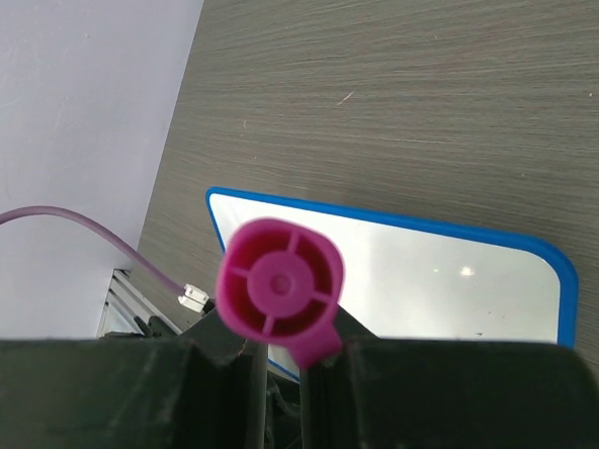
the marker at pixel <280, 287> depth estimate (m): 0.064
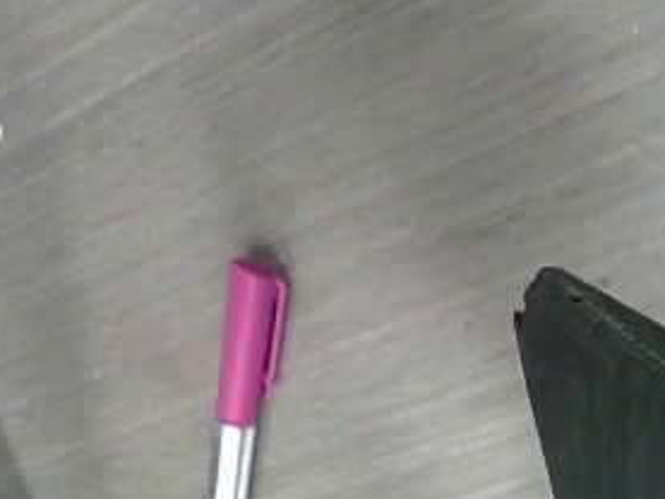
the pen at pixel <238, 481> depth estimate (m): 0.258
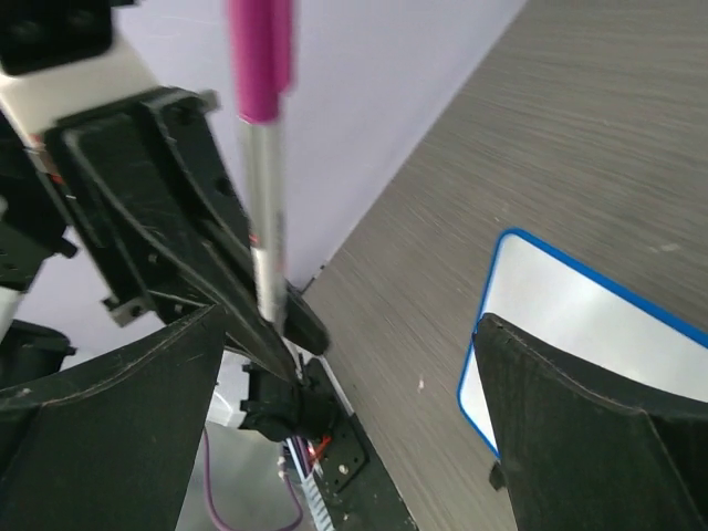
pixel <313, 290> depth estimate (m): 0.765
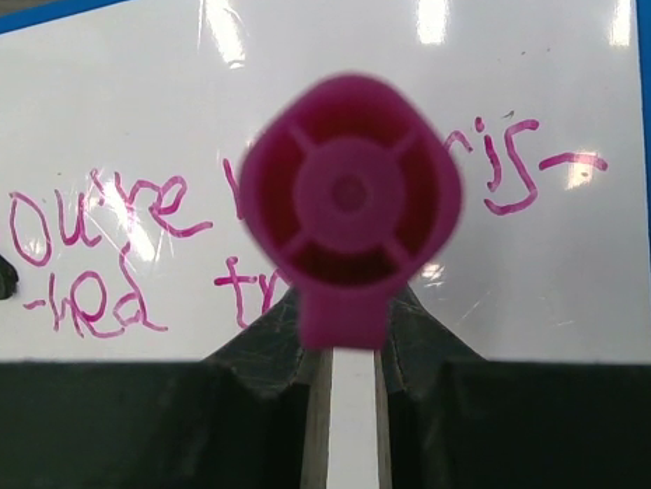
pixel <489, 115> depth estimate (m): 0.157
